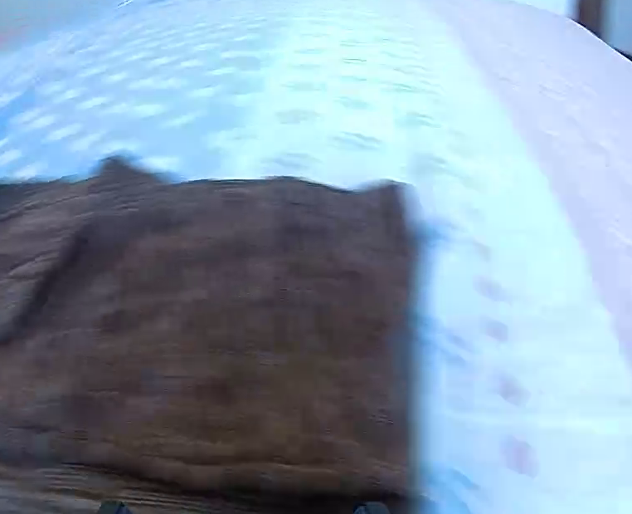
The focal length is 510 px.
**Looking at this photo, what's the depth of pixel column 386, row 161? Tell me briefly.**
Close to 32.9 cm.

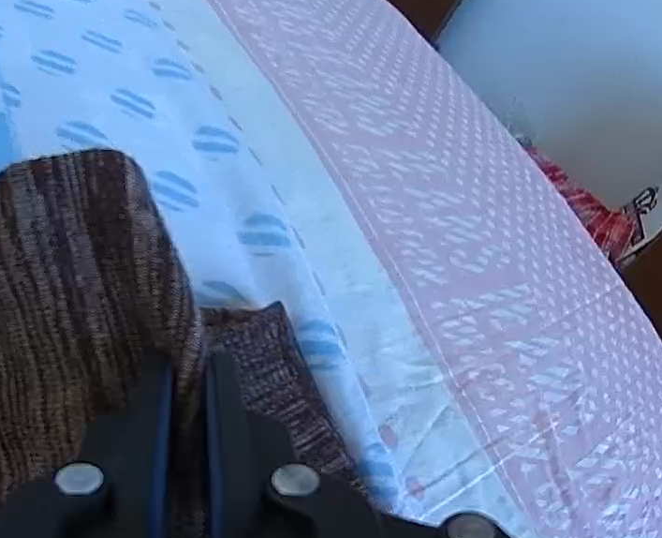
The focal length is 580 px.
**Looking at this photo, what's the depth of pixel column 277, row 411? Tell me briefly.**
Close to 25.2 cm.

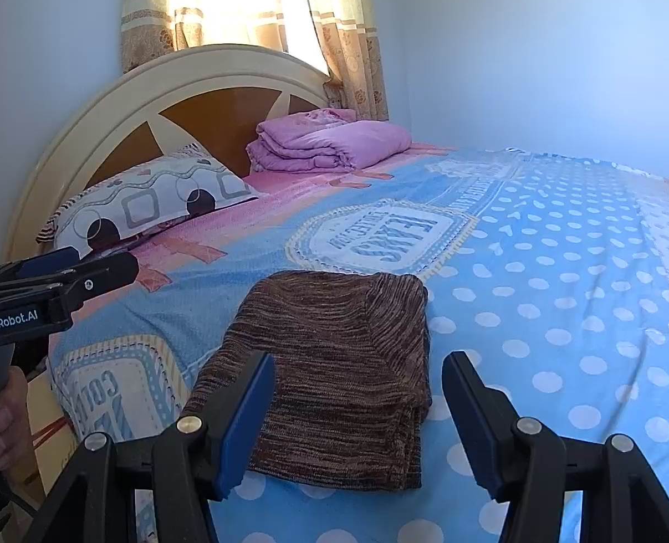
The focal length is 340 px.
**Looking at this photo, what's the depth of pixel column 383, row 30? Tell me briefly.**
Close to 183.3 cm.

